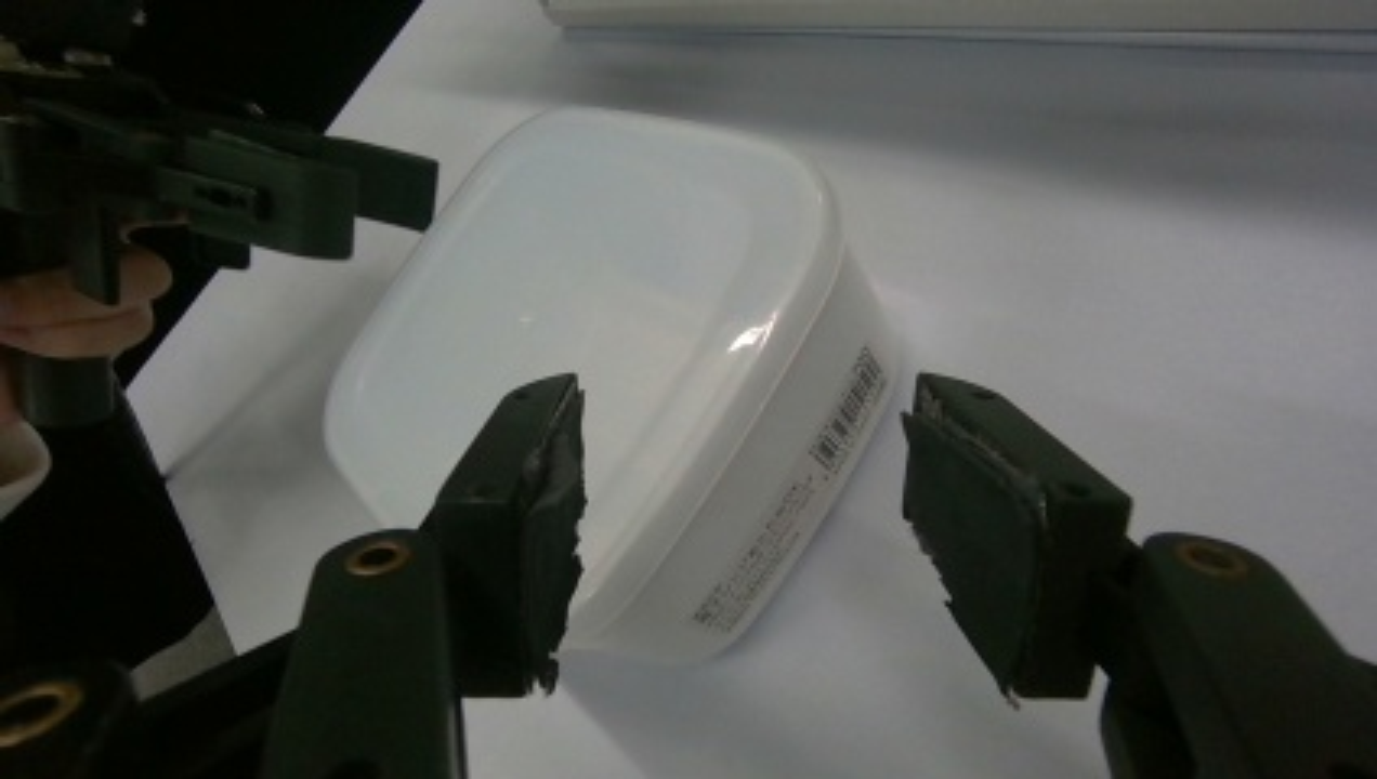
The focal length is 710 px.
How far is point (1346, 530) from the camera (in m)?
0.12
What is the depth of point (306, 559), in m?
0.28
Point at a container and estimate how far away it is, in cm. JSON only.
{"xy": [628, 261], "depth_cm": 15.0}
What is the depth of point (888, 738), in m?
0.15
